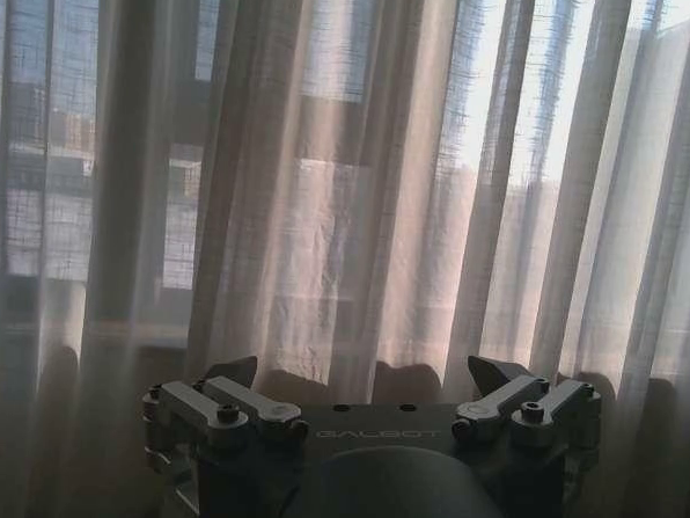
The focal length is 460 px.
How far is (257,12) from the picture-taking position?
0.719m

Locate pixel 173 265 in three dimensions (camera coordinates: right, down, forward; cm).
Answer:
(-29.6, 1.2, 78.3)

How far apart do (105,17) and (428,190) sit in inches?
24.07

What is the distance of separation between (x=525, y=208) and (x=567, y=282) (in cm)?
17.2

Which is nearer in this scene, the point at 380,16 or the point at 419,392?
the point at 380,16

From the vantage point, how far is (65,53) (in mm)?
713

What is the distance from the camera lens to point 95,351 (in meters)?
0.774

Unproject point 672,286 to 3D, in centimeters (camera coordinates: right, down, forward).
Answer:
(65.4, 5.6, 91.5)

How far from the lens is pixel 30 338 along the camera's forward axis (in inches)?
29.42

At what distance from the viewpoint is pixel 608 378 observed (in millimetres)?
973

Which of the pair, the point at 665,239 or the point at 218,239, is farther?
the point at 665,239

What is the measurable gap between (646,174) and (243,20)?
0.795 metres

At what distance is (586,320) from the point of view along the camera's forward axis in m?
0.932

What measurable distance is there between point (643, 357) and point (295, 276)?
737 millimetres

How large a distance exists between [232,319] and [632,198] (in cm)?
79.8

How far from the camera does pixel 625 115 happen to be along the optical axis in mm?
857

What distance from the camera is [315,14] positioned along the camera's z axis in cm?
75.9

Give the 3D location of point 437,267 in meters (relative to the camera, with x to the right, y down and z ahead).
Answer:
(0.177, 0.016, 0.884)

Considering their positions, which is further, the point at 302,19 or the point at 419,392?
the point at 419,392

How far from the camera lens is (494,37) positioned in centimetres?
81.6

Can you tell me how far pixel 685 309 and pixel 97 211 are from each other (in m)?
1.122
